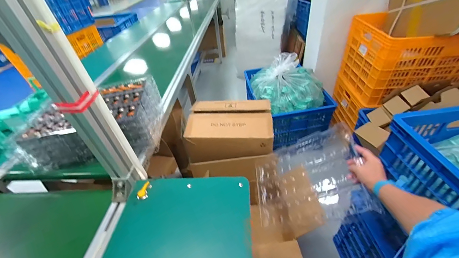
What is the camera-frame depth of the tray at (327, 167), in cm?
71.4
